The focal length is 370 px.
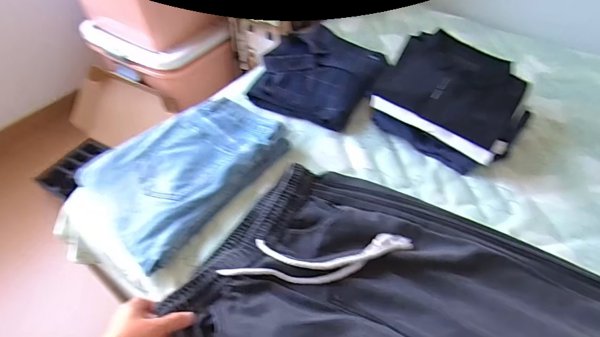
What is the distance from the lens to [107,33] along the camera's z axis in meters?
1.385

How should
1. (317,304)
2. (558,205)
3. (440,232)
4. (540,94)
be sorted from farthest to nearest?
1. (540,94)
2. (558,205)
3. (440,232)
4. (317,304)

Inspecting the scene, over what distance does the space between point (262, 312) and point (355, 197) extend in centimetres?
25.8

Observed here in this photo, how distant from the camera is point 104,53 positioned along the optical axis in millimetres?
1393

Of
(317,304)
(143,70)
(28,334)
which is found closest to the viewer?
(317,304)

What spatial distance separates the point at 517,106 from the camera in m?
0.771

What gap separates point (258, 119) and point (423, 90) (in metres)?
0.344

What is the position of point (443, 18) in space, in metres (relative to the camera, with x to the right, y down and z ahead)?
(0.452, -0.470, 1.160)

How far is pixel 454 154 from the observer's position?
752mm

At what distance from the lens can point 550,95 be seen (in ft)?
3.018

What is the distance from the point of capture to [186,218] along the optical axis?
0.632 meters

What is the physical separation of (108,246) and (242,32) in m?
0.924

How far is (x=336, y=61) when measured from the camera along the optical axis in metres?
0.878

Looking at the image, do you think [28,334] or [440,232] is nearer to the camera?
[440,232]

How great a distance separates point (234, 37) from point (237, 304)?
1072 mm

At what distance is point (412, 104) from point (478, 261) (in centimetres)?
33.1

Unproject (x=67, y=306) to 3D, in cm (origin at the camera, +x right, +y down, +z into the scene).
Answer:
(-99.8, 59.0, 158.1)

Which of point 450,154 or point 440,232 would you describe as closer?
point 440,232

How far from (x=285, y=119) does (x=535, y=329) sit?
0.622m

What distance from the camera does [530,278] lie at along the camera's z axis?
0.570 meters

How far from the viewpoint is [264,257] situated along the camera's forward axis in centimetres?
59.0

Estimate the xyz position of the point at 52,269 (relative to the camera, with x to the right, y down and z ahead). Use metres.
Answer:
(-1.067, 0.437, 1.592)

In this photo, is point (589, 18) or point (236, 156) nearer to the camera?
point (236, 156)
